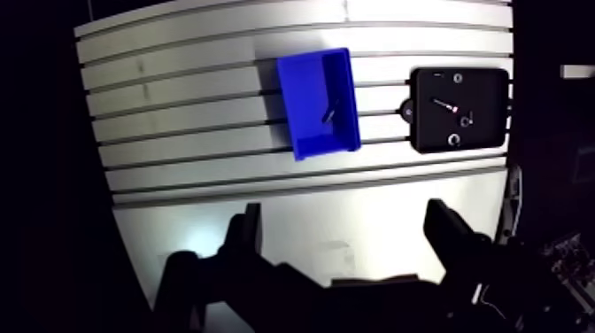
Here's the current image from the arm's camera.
**Question:** What's the distance to the slim fastener seen at 442,104 from the camera position? Answer in a sentence.
**Answer:** Looking through the camera, the slim fastener seen at 442,104 is about 53.6 centimeters away.

**Question:** Does the camera see point 351,101 from a shorter distance than the counter seen at 222,133?
**Answer:** yes

**Question:** Work out how far the tray seen at 485,88 is from the camera's viewpoint. Answer in a sentence.
**Answer:** Relative to the camera, the tray seen at 485,88 sits at a depth of 53.2 centimeters.

**Question:** What distance is there between the blue bin seen at 305,146 and the slim fastener seen at 442,104? Reply in plain English.
**Answer:** Straight-line distance, the blue bin seen at 305,146 to the slim fastener seen at 442,104: 25.0 centimeters.

**Question:** i need the depth for the bolt seen at 328,113
Answer in a sentence.
**Answer:** The distance from the camera to the bolt seen at 328,113 is 54.8 centimeters.

